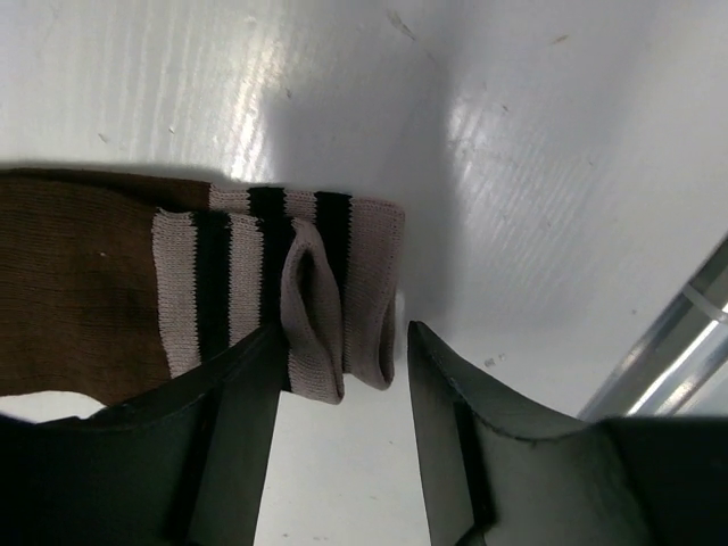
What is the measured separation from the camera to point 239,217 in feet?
0.421

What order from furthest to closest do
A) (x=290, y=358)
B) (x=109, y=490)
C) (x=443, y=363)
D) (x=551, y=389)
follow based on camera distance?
(x=551, y=389)
(x=290, y=358)
(x=443, y=363)
(x=109, y=490)

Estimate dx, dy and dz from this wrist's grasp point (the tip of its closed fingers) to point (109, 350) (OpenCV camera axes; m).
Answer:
(-0.081, 0.008, 0.002)

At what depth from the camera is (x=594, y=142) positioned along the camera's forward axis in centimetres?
12.2

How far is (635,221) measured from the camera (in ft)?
0.437

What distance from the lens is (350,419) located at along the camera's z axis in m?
0.176

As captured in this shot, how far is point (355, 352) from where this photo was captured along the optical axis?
149 millimetres

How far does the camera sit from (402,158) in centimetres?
12.5

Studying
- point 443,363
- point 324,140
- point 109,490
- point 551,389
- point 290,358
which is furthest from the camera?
point 551,389

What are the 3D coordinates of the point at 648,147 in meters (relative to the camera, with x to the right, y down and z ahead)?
(0.080, -0.036, 0.122)

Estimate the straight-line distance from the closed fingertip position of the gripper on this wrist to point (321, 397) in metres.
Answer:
0.026

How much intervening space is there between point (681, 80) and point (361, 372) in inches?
4.93

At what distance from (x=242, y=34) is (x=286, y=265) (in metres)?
0.061

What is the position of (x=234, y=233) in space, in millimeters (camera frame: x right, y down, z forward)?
(-37, -12, 129)

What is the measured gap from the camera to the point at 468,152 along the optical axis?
12.4cm

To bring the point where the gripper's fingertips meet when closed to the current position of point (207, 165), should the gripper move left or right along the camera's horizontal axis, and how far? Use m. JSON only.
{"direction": "left", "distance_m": 0.038}

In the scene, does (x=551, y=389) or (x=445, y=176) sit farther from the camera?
(x=551, y=389)

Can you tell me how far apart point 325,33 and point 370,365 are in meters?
0.100

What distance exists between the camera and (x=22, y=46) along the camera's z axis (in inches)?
4.40

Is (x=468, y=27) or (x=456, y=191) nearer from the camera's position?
(x=468, y=27)

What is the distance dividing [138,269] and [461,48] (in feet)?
0.369

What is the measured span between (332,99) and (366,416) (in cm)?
11.8

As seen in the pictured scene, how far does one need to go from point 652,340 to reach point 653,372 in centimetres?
1.4

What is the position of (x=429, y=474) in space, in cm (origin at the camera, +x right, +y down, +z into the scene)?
(1.5, 4.4, 9.9)

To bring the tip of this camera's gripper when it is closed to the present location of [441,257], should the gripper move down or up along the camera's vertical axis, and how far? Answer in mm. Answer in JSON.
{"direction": "up", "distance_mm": 23}

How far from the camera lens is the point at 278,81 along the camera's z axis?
11.5 centimetres
